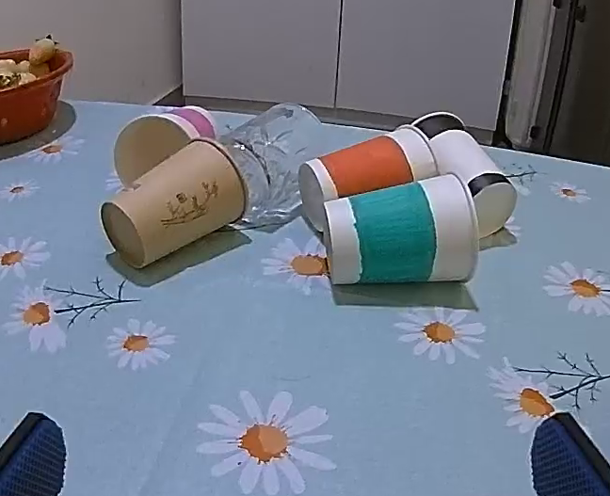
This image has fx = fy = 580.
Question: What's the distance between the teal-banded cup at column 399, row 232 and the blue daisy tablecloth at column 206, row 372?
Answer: Approximately 142 millimeters.

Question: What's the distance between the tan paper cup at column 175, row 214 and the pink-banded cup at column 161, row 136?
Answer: Approximately 99 millimeters.

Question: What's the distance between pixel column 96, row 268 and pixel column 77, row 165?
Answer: Approximately 182 millimeters.

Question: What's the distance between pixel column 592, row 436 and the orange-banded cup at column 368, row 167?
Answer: Approximately 239 millimeters.

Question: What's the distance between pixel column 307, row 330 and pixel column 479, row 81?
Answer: Approximately 1484 millimeters.

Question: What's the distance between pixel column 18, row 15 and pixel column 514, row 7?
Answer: Approximately 1290 millimeters.

